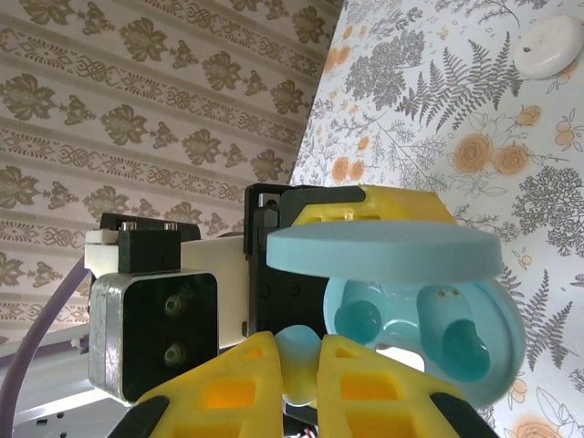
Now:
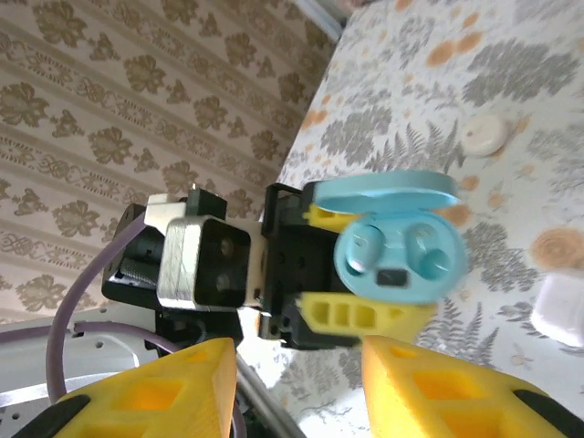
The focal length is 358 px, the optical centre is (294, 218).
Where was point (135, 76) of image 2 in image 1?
[134, 44]
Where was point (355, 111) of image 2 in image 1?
[381, 41]
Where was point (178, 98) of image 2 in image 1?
[184, 60]
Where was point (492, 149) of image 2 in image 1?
[560, 65]
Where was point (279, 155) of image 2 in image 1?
[305, 106]
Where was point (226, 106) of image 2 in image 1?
[238, 60]
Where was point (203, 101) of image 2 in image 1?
[212, 59]
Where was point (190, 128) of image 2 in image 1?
[203, 92]
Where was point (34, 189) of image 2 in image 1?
[60, 181]
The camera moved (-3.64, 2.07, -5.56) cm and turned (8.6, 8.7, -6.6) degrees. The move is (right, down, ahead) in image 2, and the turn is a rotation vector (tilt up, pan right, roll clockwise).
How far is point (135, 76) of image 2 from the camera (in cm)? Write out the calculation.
In image 1: (134, 44)
Lens distortion: small
Without the rotation = (134, 44) rotated by (-8.6, -8.7, 6.6) degrees = (96, 76)
Disparity in x = 96 - 135 = -39 px
Pixels from centre = 96 - 294 = -198 px
Depth = (focal length * move right - pixels from centre * move ahead) / disparity = (358 * (-3.64) - (-198) * (-5.56)) / (-39) = (-1303.12 - 1100.88) / (-39) = -2404 / (-39) = 61.6 cm
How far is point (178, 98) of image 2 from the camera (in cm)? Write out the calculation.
In image 1: (184, 60)
Lens distortion: small
Without the rotation = (184, 60) rotated by (-8.6, -8.7, 6.6) degrees = (146, 99)
Disparity in x = 146 - 178 = -32 px
Pixels from centre = 146 - 294 = -148 px
Depth = (focal length * move right - pixels from centre * move ahead) / disparity = (358 * (-3.64) - (-148) * (-5.56)) / (-32) = (-1303.12 - 822.88) / (-32) = -2126 / (-32) = 66.4 cm
